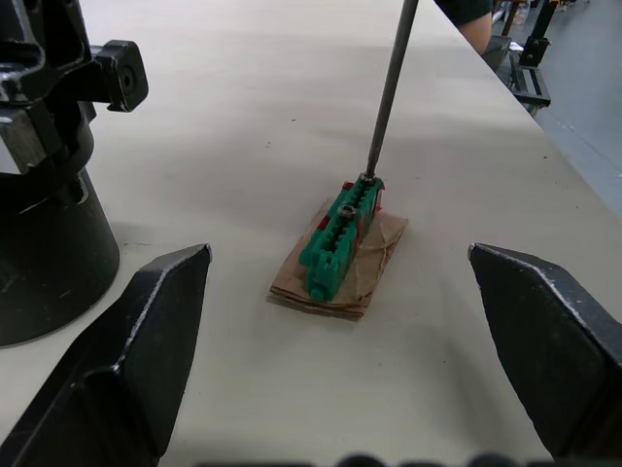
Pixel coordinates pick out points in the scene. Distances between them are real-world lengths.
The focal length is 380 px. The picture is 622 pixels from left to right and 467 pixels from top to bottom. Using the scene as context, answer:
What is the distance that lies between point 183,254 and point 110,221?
4.9cm

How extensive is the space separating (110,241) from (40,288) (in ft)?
0.08

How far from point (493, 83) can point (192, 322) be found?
0.755 ft

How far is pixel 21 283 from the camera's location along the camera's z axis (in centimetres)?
8.4

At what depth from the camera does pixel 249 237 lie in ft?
0.41

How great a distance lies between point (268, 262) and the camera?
11.8cm

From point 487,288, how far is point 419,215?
51mm

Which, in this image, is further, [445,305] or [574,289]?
[445,305]

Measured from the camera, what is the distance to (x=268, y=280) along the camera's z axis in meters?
0.11

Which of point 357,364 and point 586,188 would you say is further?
point 586,188

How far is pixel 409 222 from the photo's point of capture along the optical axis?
133 mm

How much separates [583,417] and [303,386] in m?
0.06

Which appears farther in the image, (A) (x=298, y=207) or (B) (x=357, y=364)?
(A) (x=298, y=207)

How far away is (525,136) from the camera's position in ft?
0.60

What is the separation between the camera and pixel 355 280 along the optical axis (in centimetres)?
10.8

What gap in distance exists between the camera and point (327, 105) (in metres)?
0.20

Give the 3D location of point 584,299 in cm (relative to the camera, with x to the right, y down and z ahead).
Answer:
(4.9, 1.2, 6.7)

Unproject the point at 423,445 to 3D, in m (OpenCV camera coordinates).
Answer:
(0.024, 0.046, 0.081)

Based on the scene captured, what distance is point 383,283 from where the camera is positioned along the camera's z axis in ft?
0.37

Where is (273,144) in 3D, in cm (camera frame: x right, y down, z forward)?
(-1.6, -3.9, 16.9)

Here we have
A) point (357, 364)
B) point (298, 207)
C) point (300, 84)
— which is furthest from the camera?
point (300, 84)

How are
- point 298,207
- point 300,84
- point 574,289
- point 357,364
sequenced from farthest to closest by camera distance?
1. point 300,84
2. point 298,207
3. point 357,364
4. point 574,289
